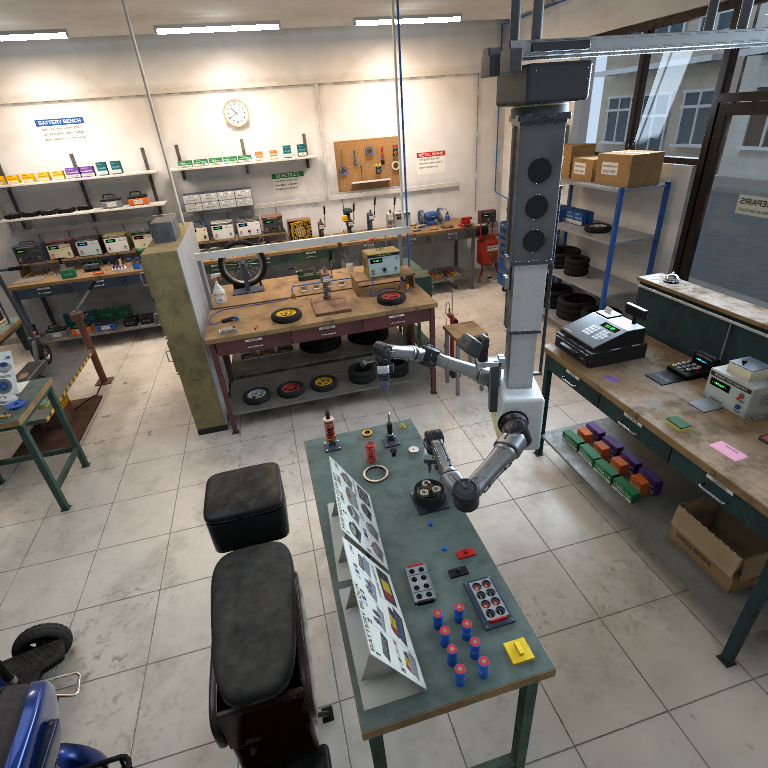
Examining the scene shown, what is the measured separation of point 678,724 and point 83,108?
24.049 ft

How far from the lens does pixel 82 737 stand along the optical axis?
6.828 feet

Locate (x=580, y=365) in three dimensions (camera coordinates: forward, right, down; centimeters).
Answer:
(284.4, 118.9, -11.2)

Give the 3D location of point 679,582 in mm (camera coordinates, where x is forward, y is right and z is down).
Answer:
(2534, 1594, 1071)

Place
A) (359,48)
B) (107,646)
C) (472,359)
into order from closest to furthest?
(107,646) < (472,359) < (359,48)

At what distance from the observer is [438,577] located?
5.695 feet

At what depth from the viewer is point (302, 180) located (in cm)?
626.8

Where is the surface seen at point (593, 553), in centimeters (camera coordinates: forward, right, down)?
(273.5, 121.9, 98.7)

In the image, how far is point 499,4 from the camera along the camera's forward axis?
512.7 cm

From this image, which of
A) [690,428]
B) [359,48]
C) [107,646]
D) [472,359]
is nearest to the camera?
[690,428]

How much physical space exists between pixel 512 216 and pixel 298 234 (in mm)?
4921

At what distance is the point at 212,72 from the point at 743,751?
7136mm

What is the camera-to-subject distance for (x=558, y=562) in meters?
2.698

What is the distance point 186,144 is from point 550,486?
5679 mm

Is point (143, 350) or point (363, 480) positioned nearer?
point (363, 480)

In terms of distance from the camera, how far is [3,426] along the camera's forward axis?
2943 millimetres

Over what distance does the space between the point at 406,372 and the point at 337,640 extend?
8.025ft

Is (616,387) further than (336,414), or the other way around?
(336,414)

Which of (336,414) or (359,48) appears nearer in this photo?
(336,414)

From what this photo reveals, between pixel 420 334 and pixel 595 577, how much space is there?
2.795 m

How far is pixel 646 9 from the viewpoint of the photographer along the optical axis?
4.067m

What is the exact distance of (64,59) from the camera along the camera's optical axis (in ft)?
16.754

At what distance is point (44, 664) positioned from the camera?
220.6cm
